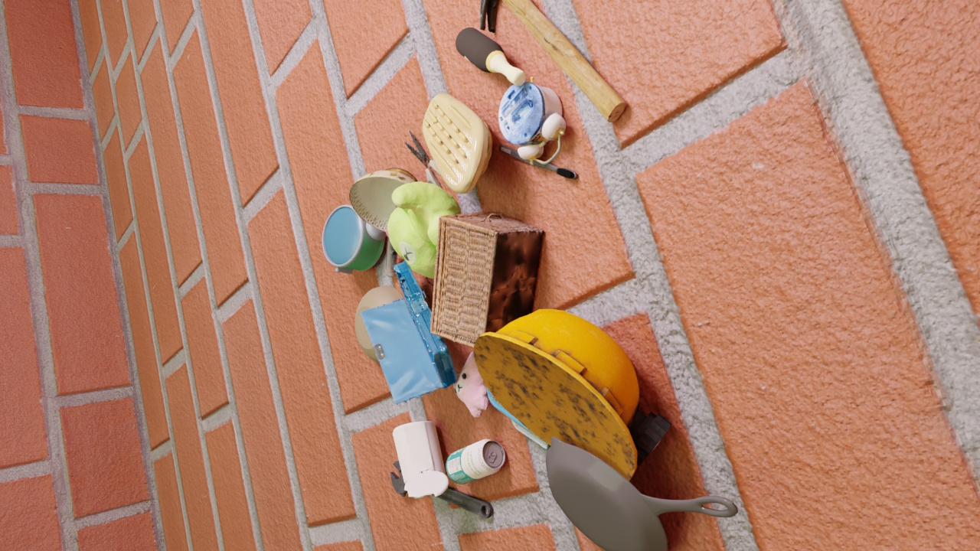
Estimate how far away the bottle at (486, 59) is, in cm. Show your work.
Edges: (458, 33), (524, 82)
Actual size ≈ 12.1 cm
Size in the image = √((524 − 458)² + (82 − 33)²) = 82 px
Focal length ≈ 700 px
Distance = focal length × actual size / size in the image = 700 × 12.1 / 82 = 103.3 cm
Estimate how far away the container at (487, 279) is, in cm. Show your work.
Edges: (472, 213), (472, 347)
Actual size ≈ 19.9 cm
Size in the image = 347 − 213 = 134 px
Distance = focal length × actual size / size in the image = 700 × 19.9 / 134 = 104.0 cm
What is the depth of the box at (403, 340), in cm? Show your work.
Edges: (395, 265), (442, 387)
Actual size ≈ 21.6 cm
Size in the image = √((442 − 395)² + (387 − 265)²) = 131 px
Distance = focal length × actual size / size in the image = 700 × 21.6 / 131 = 115.4 cm
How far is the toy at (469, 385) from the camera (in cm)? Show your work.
Edges: (466, 359), (485, 410)
Actual size ≈ 8.6 cm
Size in the image = √((485 − 466)² + (410 − 359)²) = 54 px
Distance = focal length × actual size / size in the image = 700 × 8.6 / 54 = 111.5 cm
